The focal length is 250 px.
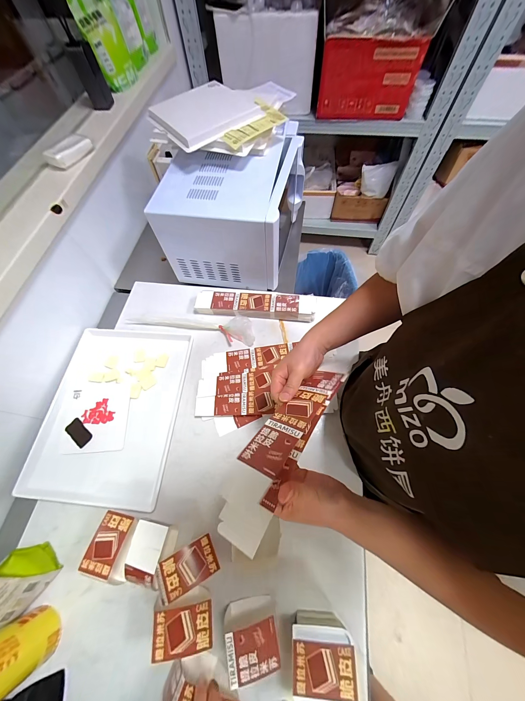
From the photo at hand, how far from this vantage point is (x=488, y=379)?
0.21 meters

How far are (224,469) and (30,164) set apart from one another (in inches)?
35.54

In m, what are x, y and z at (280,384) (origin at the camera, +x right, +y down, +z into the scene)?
(0.032, 0.060, 0.436)

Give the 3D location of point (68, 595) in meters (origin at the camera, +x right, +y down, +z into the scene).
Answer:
(-0.384, 0.485, 0.487)

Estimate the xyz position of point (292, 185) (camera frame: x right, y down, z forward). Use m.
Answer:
(0.097, -0.527, 0.785)

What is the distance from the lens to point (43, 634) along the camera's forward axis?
0.44 meters

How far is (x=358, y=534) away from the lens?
1.006ft

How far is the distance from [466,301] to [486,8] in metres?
1.49

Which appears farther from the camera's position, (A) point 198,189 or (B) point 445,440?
(A) point 198,189

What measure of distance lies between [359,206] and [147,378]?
1.74 meters

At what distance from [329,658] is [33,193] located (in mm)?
1101

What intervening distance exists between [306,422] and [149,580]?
0.41m

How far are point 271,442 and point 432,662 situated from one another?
1.58 meters

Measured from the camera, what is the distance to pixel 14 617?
1.458 feet

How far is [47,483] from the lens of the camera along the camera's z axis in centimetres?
56.3

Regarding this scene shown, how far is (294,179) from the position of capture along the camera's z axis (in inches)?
30.20

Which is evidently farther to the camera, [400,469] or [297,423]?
[297,423]

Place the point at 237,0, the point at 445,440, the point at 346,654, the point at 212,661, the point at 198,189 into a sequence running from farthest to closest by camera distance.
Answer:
the point at 237,0 > the point at 198,189 > the point at 212,661 > the point at 346,654 > the point at 445,440

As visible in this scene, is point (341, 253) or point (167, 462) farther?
point (341, 253)

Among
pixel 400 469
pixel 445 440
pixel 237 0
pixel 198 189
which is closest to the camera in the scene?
pixel 445 440

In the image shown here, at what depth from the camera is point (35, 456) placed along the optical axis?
0.59 m

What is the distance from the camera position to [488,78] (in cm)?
104.2

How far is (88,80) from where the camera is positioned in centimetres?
72.5
